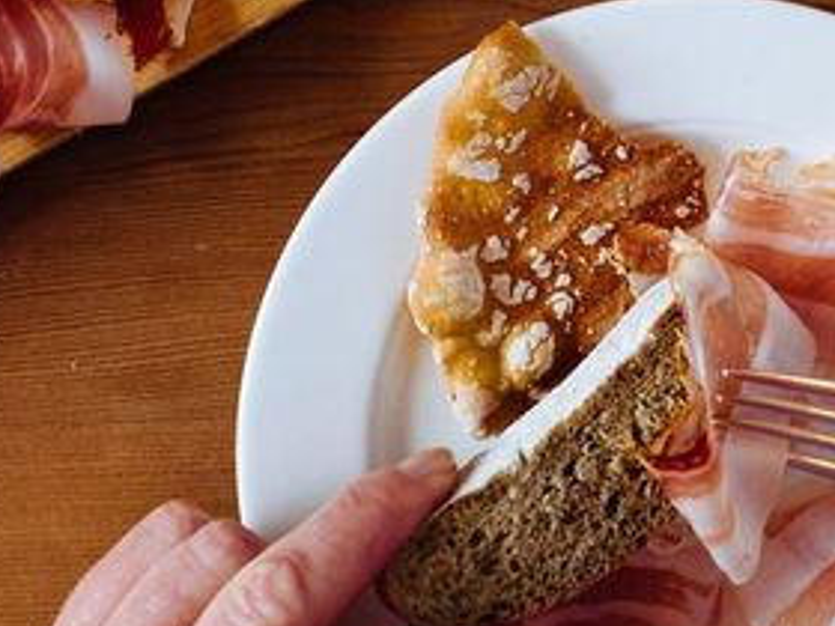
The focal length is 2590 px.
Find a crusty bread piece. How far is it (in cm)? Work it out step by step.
Pixel: (535, 228)
Endpoints: (484, 433), (571, 81)
Apparent size = √((571 − 484)² + (433 − 81)²) = 363 px
Real size ≈ 9.1 cm
Distance from the camera = focal length × real size / apparent size = 2590 × 9.1 / 363 = 64.9 cm
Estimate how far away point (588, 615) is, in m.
0.651
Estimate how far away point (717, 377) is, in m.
0.616
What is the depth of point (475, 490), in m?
0.626
